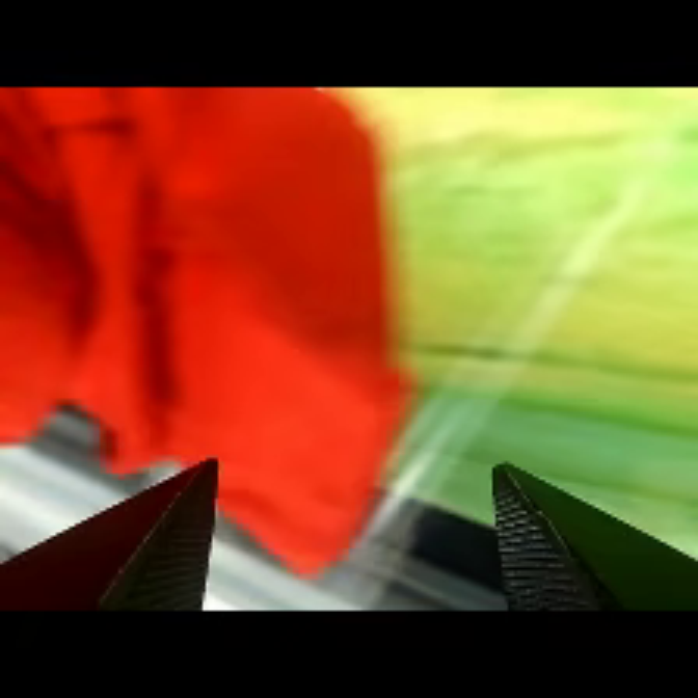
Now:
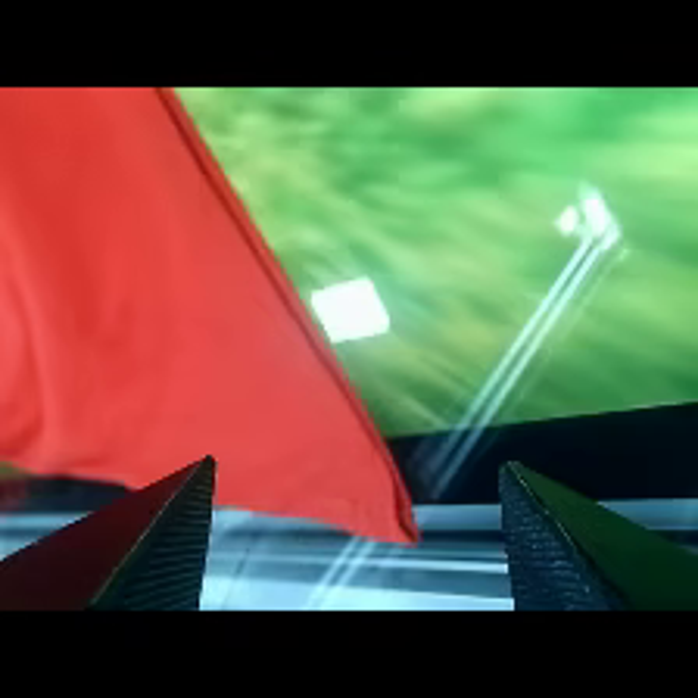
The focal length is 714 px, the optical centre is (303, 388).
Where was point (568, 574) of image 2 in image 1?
on the gripper
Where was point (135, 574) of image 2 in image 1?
on the gripper
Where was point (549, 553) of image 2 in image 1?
on the gripper
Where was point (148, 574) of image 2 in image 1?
on the gripper
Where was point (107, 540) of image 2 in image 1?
on the gripper
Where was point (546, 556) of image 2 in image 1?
on the gripper
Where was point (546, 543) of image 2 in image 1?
on the gripper
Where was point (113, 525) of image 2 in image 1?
on the gripper
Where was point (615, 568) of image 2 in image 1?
on the gripper
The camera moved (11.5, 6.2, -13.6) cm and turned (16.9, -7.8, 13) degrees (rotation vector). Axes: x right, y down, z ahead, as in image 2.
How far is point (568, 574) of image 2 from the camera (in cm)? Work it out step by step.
Same point in image 1: it moves with the camera, so can't triangulate
Depth ≈ 12.7 cm
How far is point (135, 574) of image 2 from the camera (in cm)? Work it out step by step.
Same point in image 1: it moves with the camera, so can't triangulate
Depth ≈ 12.1 cm
